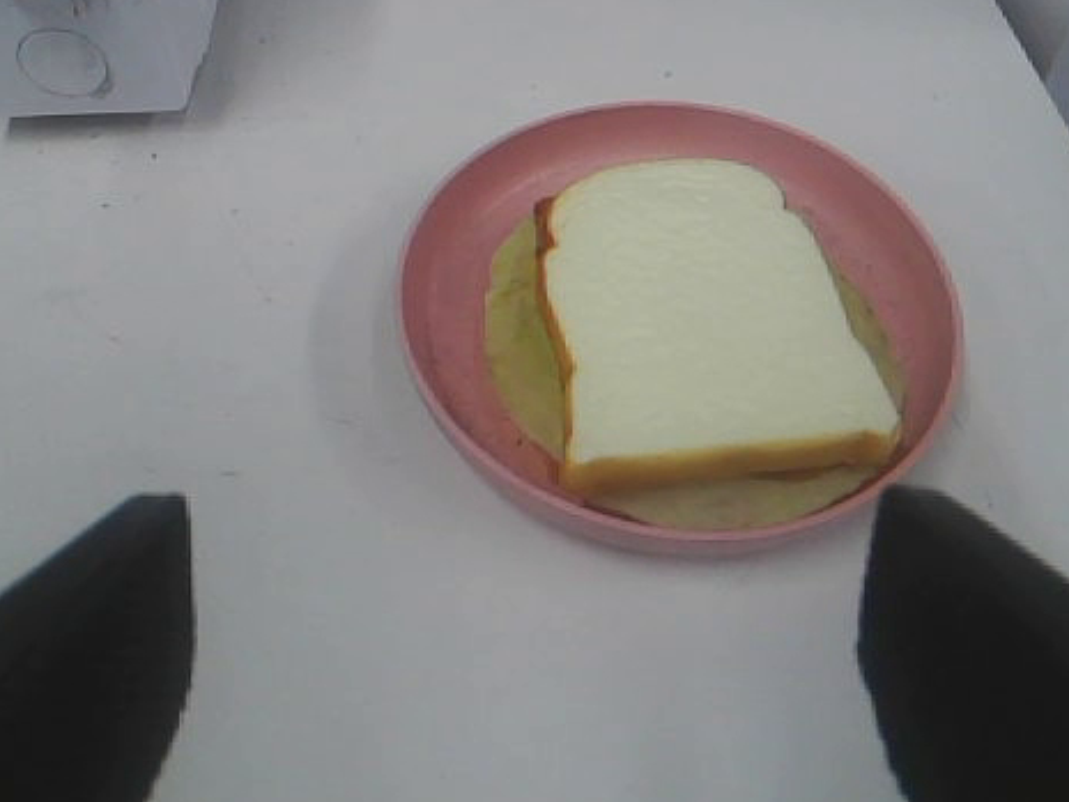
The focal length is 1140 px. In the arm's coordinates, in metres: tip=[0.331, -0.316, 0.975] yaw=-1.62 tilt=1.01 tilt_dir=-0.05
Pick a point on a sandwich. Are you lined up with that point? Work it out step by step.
Sandwich: pixel (706, 320)
Going straight down, the gripper lands: below the image
Error right in the image: about 0.066 m
Error up in the image: about 0.174 m
Image right, in the arm's axes = (cos(yaw), sin(yaw)) = (cos(-1.62), sin(-1.62)) = (-0.049, -0.999)
Image up, in the arm's axes = (-sin(yaw), cos(yaw)) = (0.999, -0.049)
Move = error right * image right + error up * image up = 0.066 * (-0.049, -0.999) + 0.174 * (0.999, -0.049) = (0.171, -0.074) m
New position = tip + move = (0.331, -0.316) + (0.171, -0.074) = (0.502, -0.390) m
Length of the move = sqrt(0.171^2 + (-0.074)^2) = 0.186 m
Lined up (within 0.02 m)? 0.186 >= 0.02, so no
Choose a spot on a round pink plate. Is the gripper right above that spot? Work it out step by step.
Round pink plate: pixel (447, 240)
Going straight down, the gripper lands: below the image
Error right in the image: about -0.025 m
Error up in the image: about 0.239 m
Image right, in the arm's axes = (cos(yaw), sin(yaw)) = (cos(-1.62), sin(-1.62)) = (-0.049, -0.999)
Image up, in the arm's axes = (-sin(yaw), cos(yaw)) = (0.999, -0.049)
Move = error right * image right + error up * image up = -0.025 * (-0.049, -0.999) + 0.239 * (0.999, -0.049) = (0.240, 0.013) m
New position = tip + move = (0.331, -0.316) + (0.240, 0.013) = (0.571, -0.303) m
Length of the move = sqrt(0.240^2 + 0.013^2) = 0.240 m
Lined up (within 0.02 m)? 0.240 >= 0.02, so no
